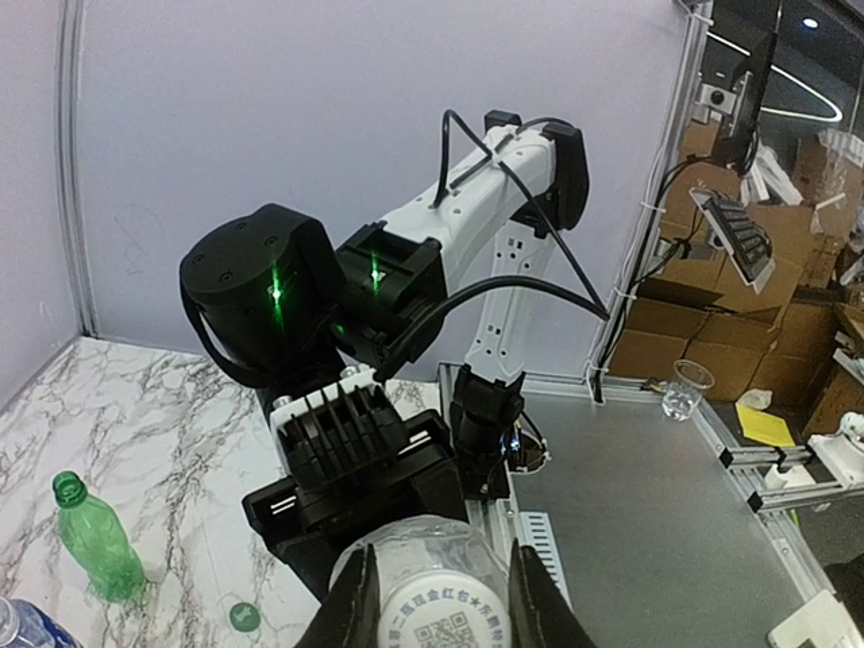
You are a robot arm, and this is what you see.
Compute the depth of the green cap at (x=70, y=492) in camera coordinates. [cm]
27.5 cm
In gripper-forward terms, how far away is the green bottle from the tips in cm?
12.6 cm
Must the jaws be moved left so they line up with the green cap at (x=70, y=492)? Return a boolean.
true
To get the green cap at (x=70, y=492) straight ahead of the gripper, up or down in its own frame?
down
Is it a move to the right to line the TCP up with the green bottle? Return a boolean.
false
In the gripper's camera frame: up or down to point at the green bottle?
down
